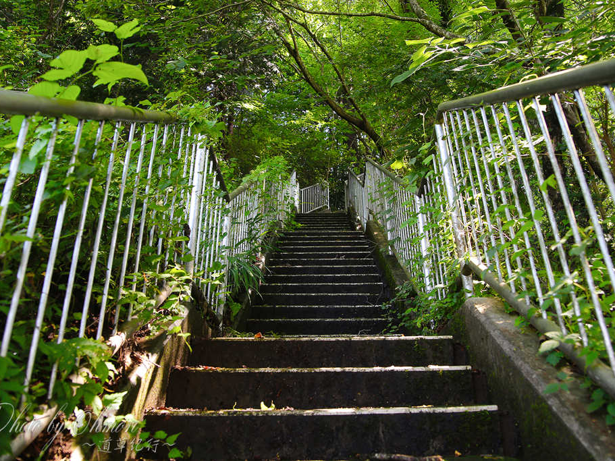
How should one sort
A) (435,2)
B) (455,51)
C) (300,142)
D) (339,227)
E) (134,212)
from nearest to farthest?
(134,212), (455,51), (435,2), (339,227), (300,142)

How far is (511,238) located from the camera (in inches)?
65.8

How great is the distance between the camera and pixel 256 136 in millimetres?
9344

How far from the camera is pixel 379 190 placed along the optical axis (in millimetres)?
4906

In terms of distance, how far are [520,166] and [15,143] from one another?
1769 millimetres

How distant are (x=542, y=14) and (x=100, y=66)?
356 centimetres

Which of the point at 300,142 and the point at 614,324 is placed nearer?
the point at 614,324

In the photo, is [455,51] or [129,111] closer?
[129,111]

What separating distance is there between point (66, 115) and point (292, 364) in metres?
1.64

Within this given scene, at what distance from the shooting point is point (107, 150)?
1.46 meters

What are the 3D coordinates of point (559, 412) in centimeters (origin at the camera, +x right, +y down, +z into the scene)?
(78, 56, 113)

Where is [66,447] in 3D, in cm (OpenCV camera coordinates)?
(-72, 65, 112)

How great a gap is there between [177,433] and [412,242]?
199 centimetres

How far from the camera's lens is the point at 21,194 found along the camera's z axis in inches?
55.3

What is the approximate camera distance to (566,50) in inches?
83.5

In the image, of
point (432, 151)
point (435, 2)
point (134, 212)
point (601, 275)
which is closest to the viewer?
point (601, 275)

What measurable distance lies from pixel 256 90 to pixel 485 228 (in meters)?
7.64

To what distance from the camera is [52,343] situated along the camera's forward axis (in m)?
1.09

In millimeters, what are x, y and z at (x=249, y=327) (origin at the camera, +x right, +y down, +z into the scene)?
(-516, 867, 3316)

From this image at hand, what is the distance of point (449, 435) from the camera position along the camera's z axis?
147cm

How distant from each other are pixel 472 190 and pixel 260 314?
2.32 meters

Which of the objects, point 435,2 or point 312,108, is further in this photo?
point 312,108

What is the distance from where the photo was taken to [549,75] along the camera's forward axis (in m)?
1.24
